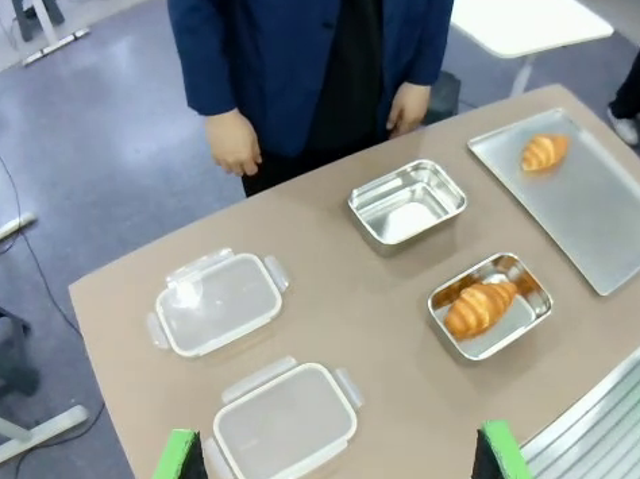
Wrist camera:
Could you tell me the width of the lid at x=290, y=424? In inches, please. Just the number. 7.6
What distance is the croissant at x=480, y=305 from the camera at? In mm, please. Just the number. 724
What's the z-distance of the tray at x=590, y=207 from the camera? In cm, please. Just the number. 88.5
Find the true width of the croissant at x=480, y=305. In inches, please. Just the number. 2.9
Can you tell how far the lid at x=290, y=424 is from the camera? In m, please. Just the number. 0.681
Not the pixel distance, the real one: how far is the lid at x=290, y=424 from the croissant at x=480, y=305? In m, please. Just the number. 0.332
